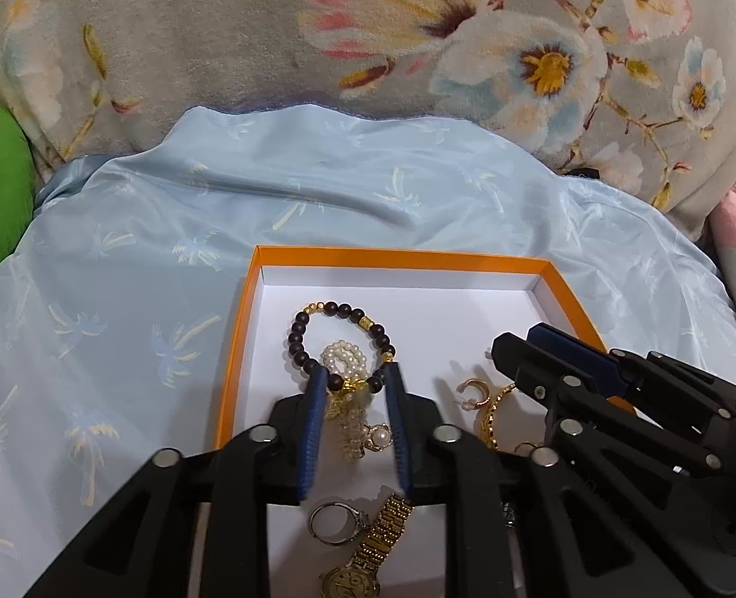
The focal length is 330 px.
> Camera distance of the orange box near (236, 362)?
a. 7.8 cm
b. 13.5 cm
b. 13.5 cm
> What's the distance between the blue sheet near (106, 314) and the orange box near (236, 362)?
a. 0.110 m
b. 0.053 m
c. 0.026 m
a. 0.110 m
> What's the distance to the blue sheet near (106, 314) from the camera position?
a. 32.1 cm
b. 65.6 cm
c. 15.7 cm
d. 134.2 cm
c. 15.7 cm
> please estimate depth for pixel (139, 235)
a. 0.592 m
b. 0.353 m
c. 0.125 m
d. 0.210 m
d. 0.210 m
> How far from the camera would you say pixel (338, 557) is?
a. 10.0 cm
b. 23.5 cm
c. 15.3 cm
a. 10.0 cm
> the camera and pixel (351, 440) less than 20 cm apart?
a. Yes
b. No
a. Yes
